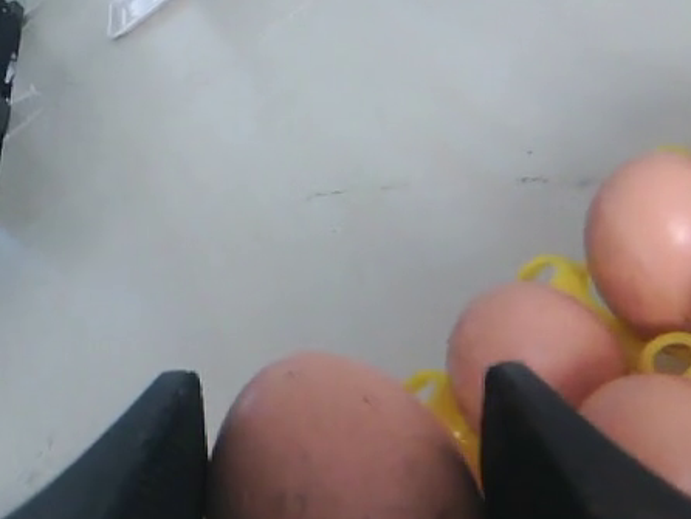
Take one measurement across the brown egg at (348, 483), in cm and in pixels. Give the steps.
Actual size ≈ 3.8 cm
Edges: (209, 483), (474, 483)
Apparent size = 474 − 209 = 265 px
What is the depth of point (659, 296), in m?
0.19
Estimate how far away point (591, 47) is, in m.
0.37
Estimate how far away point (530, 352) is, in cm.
17.9
